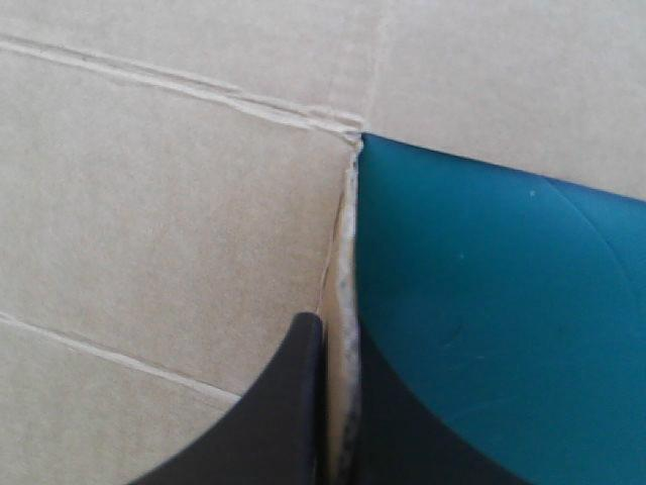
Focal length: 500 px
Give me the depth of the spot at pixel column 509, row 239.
Maybe 13.1 cm.

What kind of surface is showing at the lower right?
A smooth, teal surface.

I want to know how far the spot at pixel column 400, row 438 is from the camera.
The camera is 7.1 cm from the spot at pixel column 400, row 438.

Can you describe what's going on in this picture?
This is a close-up of brown, creased cardboard covering the left side and the top, with a smooth teal surface showing at the lower right. Dark gripper fingers reach in from the bottom edge, on either side of an upright cardboard edge.

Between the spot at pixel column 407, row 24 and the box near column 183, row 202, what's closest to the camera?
Should be the spot at pixel column 407, row 24.

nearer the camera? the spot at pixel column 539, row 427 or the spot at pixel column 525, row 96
The spot at pixel column 525, row 96.

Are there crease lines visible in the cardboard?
Yes, the cardboard has several crease lines running across it.

